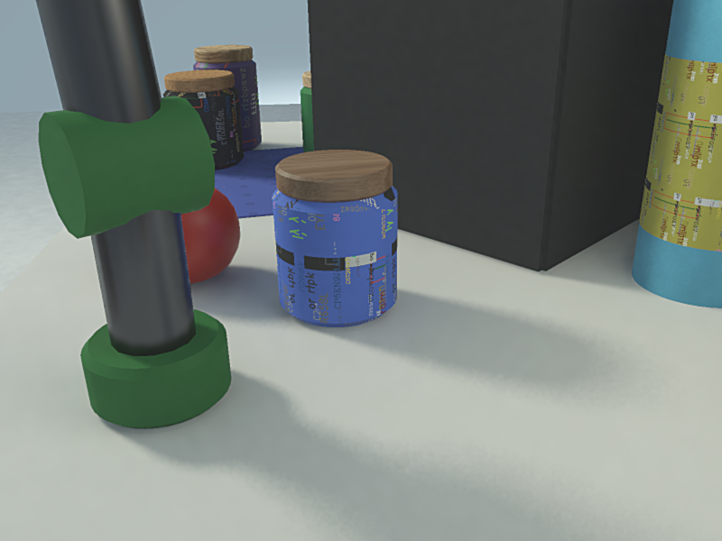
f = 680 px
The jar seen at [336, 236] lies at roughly 0.40 m from the camera.
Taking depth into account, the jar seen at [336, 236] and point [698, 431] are 0.22 m apart.
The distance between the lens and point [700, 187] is 0.43 m.
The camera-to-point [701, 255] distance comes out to 0.44 m.
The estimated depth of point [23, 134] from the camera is 4.29 m.
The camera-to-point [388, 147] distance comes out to 0.57 m.
